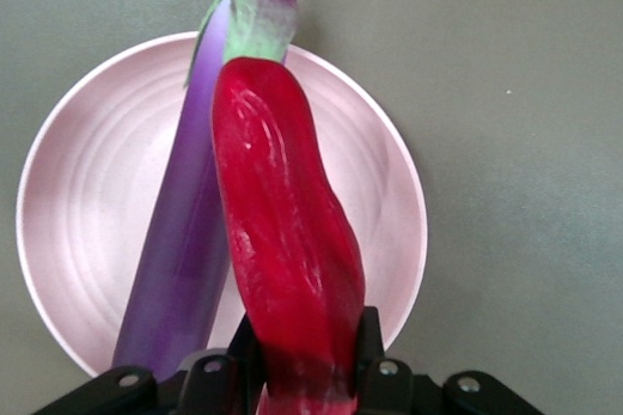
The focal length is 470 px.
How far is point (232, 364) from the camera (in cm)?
11.9
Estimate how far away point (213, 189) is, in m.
0.184
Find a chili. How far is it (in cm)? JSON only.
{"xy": [291, 230], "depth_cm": 12.4}
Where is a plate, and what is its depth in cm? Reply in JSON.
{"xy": [87, 207], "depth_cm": 23.9}
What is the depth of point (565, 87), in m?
0.244
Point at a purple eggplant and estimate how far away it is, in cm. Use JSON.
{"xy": [183, 243], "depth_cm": 18.5}
